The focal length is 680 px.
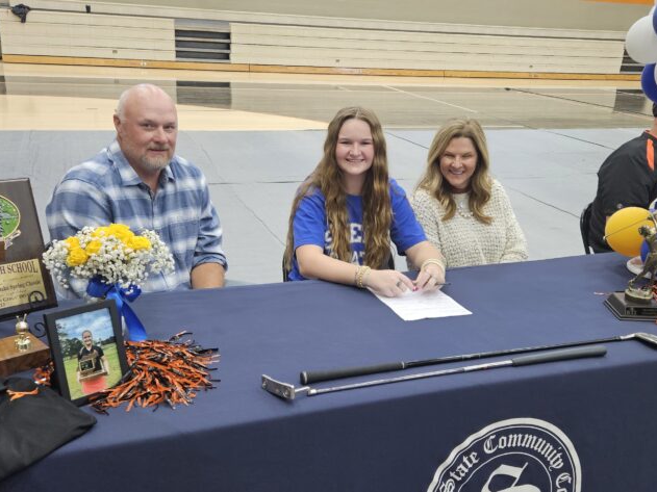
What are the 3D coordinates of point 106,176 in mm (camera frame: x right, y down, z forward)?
(-758, -239, 2367)

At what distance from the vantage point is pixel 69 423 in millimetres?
1335

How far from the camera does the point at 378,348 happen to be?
5.69 feet

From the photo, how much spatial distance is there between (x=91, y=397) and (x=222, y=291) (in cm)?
70

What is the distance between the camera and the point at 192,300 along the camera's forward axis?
2035 millimetres

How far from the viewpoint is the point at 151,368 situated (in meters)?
1.58

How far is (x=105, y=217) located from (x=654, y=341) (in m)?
1.77

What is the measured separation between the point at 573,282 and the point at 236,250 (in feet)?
8.71

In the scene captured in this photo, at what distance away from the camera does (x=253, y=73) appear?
17.0 metres

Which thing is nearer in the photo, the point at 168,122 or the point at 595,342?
the point at 595,342

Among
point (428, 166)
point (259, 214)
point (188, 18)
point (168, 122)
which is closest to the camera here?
point (168, 122)

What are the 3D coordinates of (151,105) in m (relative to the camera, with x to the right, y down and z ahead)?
(-0.60, -0.47, 2.32)

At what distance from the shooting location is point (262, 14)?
17.1 metres

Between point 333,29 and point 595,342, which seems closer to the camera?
point 595,342

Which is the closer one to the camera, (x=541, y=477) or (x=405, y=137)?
(x=541, y=477)

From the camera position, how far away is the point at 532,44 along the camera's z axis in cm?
1927

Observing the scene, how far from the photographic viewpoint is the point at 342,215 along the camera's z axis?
251 centimetres

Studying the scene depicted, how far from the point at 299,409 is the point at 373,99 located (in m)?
11.8

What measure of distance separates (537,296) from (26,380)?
1473 mm

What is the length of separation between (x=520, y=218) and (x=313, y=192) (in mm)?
3224

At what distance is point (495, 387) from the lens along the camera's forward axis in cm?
158

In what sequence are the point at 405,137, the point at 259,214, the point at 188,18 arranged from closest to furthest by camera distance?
the point at 259,214, the point at 405,137, the point at 188,18

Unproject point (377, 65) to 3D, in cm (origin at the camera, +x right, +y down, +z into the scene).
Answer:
(133, -490, 1832)
